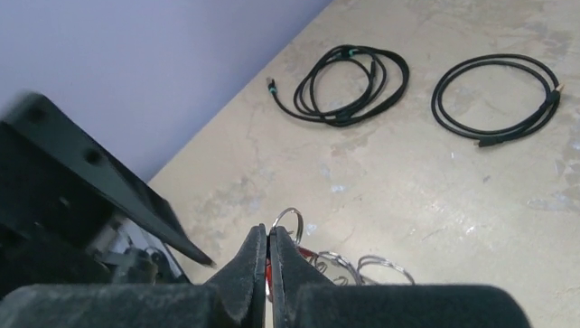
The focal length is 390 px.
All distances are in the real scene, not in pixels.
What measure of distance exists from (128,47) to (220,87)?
0.20 m

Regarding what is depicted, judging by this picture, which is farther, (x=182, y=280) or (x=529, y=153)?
(x=182, y=280)

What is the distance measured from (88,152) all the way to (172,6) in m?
0.53

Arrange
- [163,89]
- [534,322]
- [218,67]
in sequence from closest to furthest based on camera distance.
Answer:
[534,322]
[163,89]
[218,67]

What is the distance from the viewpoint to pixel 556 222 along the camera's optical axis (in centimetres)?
43.5

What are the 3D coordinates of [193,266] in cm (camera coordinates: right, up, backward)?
(-15.0, -15.8, -60.3)

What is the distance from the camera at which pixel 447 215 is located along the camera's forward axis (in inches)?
19.18

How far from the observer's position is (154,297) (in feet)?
0.11

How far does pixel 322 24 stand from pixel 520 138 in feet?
1.46

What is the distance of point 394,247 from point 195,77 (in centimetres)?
47.6

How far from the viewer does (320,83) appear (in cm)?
70.0

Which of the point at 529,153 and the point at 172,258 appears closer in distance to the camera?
the point at 529,153

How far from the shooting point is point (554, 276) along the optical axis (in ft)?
1.35

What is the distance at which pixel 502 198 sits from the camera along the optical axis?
473 mm

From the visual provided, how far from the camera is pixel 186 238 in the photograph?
0.623ft

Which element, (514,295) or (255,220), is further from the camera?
(255,220)

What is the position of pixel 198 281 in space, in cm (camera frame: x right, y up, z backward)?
(-13.9, -17.6, -58.6)

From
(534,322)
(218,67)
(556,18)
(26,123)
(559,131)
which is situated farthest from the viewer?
(218,67)

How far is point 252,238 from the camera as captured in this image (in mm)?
131

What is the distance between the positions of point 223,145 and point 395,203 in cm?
33.7

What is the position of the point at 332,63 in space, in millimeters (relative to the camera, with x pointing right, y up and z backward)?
(77, 183, -715)

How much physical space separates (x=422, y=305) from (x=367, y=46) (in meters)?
0.72

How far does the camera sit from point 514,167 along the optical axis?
0.49 m
